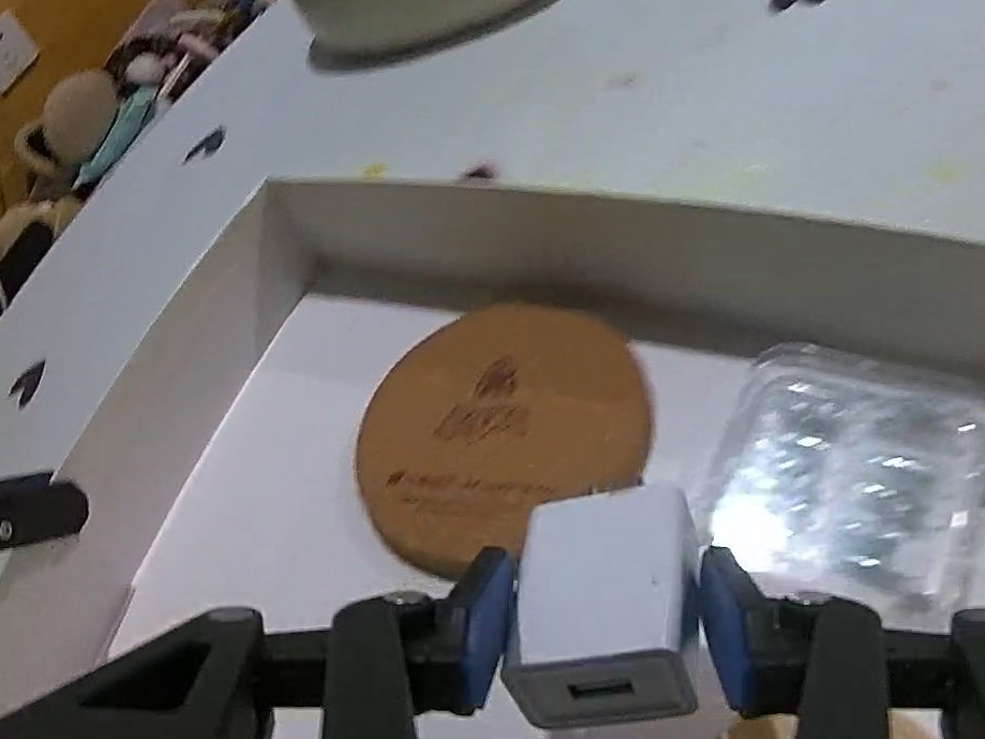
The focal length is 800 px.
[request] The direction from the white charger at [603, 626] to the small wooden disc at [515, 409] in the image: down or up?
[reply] Up
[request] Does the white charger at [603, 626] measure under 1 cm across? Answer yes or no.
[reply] No
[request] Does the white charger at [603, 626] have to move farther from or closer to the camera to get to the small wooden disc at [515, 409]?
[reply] Farther
